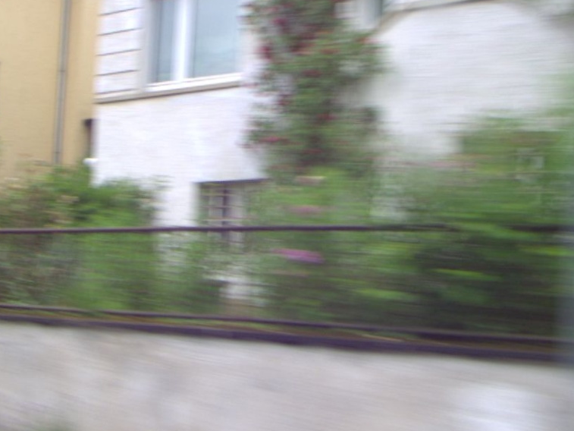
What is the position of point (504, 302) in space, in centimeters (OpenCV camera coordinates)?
(122, 48, 427)

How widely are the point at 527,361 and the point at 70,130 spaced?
15.3 meters

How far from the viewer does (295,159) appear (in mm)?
9045

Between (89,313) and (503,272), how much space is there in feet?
9.40

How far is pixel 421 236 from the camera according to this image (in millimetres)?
4419

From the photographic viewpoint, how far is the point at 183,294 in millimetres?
6326

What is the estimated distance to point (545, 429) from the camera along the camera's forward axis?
3.73m

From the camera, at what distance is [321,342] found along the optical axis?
13.9ft

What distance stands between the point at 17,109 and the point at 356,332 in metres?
13.9

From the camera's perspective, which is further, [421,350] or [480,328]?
[480,328]

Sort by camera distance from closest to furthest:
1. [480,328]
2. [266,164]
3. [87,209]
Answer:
[480,328] → [266,164] → [87,209]

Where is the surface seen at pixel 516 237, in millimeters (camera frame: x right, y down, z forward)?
(1208, 124, 4052)

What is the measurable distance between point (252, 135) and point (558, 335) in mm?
6699

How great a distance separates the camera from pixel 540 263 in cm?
416

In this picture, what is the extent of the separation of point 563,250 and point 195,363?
2.24 metres

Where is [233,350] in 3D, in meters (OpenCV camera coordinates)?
(-0.33, 0.81, 4.56)

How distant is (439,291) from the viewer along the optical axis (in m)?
4.35

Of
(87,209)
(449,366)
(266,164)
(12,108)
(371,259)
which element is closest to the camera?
(449,366)

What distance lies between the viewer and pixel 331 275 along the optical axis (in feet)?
15.3

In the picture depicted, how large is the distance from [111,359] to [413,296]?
208cm

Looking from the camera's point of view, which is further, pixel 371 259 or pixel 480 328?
pixel 371 259

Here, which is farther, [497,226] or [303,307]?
[303,307]

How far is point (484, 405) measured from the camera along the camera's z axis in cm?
388
